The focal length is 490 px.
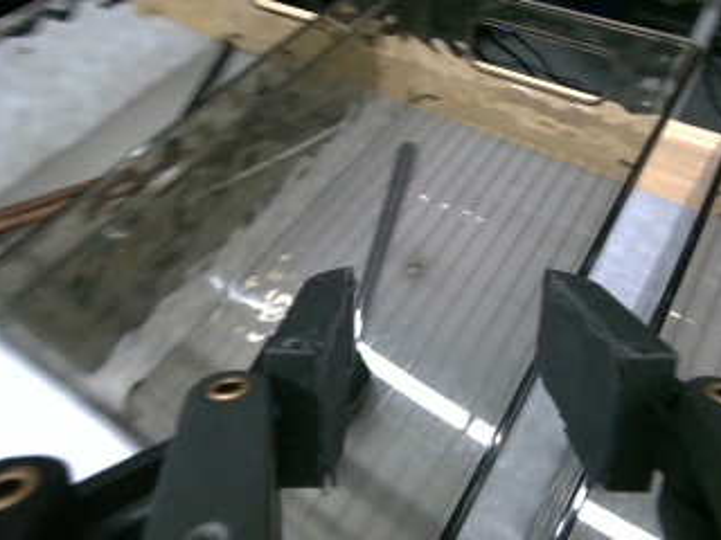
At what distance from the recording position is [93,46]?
0.320 metres

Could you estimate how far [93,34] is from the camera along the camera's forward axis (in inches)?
12.49

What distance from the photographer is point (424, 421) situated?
20.1 centimetres

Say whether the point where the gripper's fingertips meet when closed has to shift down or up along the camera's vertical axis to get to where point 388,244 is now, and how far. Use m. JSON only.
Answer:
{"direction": "up", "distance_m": 0.022}

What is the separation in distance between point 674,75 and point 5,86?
359 mm

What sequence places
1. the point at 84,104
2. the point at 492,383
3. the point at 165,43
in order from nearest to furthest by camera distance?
the point at 492,383 < the point at 84,104 < the point at 165,43

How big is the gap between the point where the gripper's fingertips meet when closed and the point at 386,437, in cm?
10.7

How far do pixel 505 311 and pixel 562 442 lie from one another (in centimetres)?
6.3

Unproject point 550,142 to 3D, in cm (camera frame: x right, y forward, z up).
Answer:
(11.2, 28.0, 7.5)

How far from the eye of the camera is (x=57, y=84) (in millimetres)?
313

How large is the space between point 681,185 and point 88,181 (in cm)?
34.2

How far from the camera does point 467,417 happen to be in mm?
200

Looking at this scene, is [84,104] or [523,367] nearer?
[523,367]

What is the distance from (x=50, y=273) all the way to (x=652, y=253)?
0.261 m

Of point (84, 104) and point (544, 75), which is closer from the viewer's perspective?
point (544, 75)

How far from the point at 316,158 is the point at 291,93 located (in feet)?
0.142

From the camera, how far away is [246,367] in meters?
0.226

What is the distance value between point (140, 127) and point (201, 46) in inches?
3.65

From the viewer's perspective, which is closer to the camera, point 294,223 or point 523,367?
point 523,367

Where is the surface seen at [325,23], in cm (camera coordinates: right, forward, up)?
(-1.8, 25.5, 12.8)

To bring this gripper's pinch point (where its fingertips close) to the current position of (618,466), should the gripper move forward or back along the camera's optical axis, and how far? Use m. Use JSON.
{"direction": "back", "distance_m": 0.041}

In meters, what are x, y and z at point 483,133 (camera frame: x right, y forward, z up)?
(0.076, 0.297, 0.084)

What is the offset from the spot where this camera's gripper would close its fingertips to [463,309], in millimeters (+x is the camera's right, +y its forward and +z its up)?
(31, 117, -10)

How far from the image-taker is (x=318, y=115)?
10.77 inches

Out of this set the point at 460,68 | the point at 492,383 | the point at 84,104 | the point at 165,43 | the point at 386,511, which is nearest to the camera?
the point at 386,511

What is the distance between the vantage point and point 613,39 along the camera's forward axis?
22.9 centimetres

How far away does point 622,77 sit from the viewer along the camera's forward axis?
238mm
